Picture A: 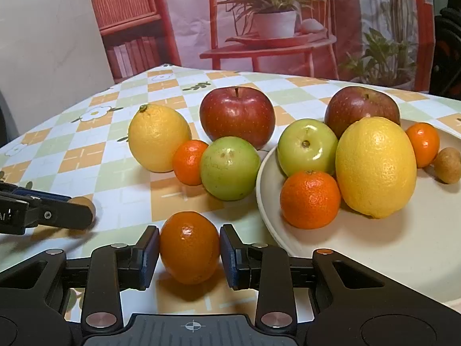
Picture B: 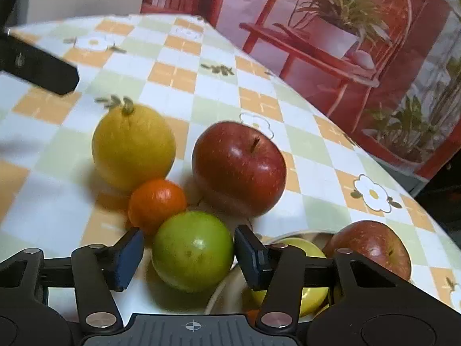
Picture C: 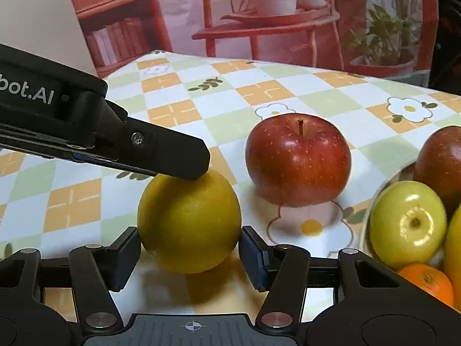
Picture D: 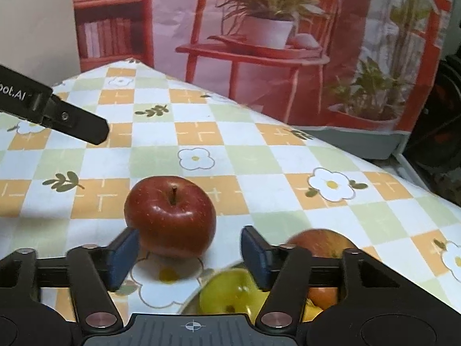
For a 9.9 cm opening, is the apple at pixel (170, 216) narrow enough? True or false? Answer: true
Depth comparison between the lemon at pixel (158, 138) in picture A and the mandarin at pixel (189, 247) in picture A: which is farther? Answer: the lemon
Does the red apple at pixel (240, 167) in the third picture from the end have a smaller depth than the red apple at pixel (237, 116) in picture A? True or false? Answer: true
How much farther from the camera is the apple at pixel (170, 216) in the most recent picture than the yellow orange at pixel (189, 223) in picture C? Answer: 7.4 cm
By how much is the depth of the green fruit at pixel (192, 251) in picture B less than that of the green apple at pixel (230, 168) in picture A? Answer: 5.4 cm
